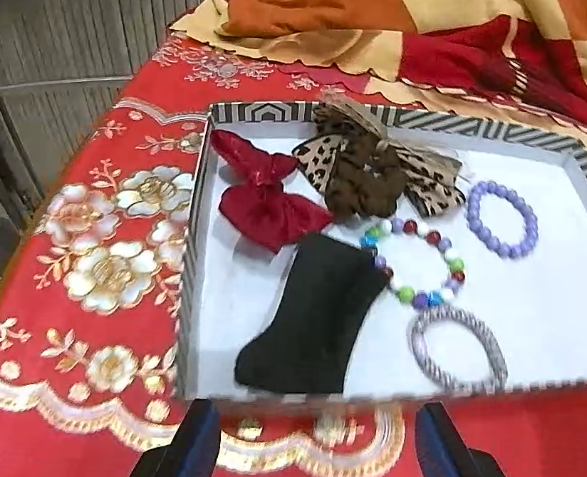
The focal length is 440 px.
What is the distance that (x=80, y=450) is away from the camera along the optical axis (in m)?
0.200

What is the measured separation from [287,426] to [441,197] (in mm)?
193

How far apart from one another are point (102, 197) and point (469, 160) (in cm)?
29.9

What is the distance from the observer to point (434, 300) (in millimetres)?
256

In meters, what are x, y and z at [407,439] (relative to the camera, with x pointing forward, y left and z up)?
(0.212, -0.062, -0.107)

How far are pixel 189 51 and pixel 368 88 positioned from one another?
202 mm

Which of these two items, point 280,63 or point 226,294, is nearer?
point 226,294

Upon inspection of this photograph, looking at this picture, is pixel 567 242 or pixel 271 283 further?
pixel 567 242

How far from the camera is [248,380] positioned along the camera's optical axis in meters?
0.196

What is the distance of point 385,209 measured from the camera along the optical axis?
297mm

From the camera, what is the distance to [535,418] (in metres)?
0.219

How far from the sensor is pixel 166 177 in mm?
328

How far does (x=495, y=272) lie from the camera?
282 mm

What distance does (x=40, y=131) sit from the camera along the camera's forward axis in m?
0.971

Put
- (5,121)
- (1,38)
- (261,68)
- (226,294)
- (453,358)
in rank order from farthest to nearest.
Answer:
(5,121)
(1,38)
(261,68)
(226,294)
(453,358)

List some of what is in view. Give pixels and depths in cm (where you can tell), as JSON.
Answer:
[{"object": "multicolour bead bracelet", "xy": [417, 263]}, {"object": "silver hair tie", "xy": [456, 352]}, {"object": "red bow", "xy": [265, 192], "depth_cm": 28.4}, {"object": "purple bead bracelet", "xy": [502, 219]}, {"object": "brown scrunchie", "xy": [371, 172], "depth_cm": 30.9}, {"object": "black sock", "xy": [308, 319], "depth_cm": 21.0}]

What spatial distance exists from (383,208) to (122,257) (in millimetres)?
180

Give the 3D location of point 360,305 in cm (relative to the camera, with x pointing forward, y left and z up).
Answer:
(24.8, -3.9, -3.8)
